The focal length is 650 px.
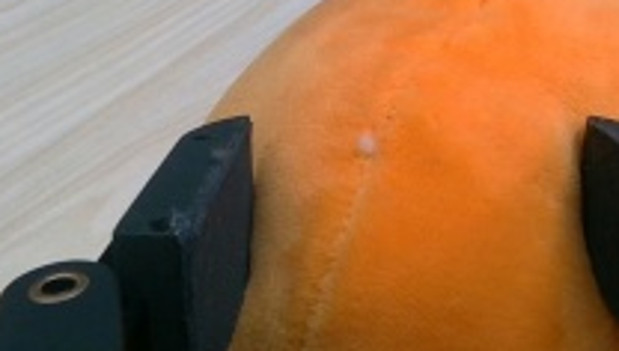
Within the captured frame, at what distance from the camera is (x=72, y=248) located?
0.648ft

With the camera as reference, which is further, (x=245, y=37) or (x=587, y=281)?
(x=245, y=37)

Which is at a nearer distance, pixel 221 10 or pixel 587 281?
pixel 587 281

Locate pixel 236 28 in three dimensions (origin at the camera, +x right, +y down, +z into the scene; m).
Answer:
(-0.030, -0.061, 0.265)

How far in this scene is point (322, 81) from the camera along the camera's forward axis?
0.10 meters

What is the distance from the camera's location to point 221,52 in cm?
25.6

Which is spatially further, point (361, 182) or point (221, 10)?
point (221, 10)

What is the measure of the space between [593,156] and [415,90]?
27 mm

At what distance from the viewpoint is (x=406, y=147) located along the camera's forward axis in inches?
3.57

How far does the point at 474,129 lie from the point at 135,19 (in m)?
0.21

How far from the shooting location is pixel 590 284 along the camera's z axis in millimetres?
88

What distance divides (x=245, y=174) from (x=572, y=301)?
0.05 m

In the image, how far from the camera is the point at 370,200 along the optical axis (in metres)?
0.09

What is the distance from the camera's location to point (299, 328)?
86mm

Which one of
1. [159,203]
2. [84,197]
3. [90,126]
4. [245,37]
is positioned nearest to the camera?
[159,203]

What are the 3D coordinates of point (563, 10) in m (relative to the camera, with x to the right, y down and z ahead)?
(0.042, -0.028, 0.103)

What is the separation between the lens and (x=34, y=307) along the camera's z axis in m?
0.06

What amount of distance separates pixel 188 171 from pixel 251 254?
0.02 metres

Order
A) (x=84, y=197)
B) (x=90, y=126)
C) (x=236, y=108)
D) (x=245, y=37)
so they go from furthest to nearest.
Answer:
(x=245, y=37) > (x=90, y=126) > (x=84, y=197) > (x=236, y=108)

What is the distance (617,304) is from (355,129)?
43 mm

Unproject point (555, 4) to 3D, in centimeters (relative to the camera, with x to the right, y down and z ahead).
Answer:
(4.1, -2.9, 10.4)

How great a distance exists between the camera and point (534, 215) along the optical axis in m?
0.09
